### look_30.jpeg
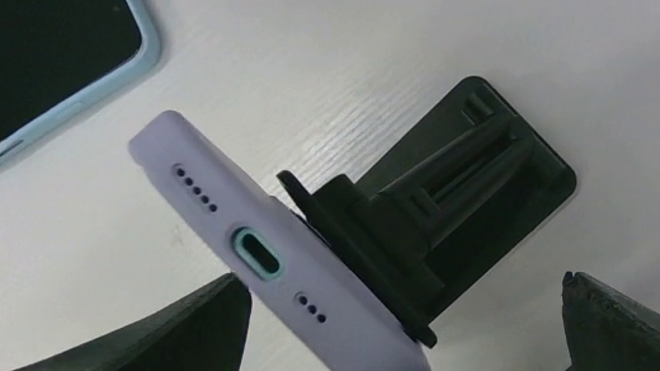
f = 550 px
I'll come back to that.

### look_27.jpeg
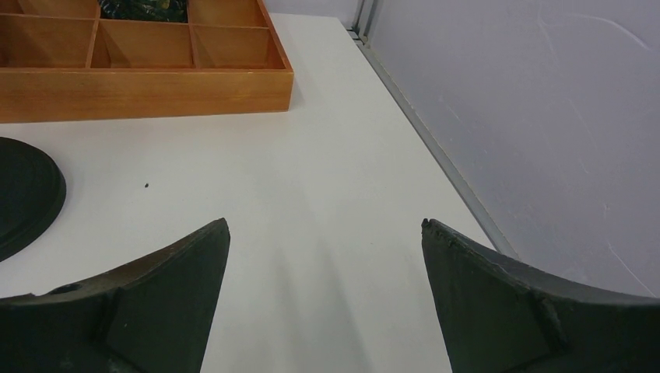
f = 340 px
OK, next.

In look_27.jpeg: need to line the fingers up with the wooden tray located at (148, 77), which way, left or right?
Left, judging by the image.
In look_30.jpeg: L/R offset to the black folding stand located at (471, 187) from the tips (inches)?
Estimate: 0.9 inches right.
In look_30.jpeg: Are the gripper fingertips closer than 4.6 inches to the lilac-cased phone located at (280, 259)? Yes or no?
Yes
